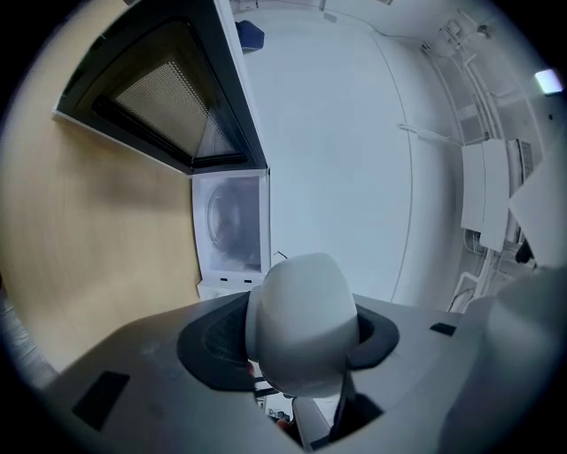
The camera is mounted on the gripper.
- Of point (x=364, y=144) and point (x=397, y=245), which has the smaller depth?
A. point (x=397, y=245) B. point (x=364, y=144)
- B.
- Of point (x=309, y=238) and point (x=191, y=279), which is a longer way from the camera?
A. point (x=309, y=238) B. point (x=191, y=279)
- A.
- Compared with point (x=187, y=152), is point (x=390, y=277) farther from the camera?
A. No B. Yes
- B.
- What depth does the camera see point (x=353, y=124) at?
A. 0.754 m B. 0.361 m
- A.
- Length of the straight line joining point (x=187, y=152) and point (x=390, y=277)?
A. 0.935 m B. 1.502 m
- B.
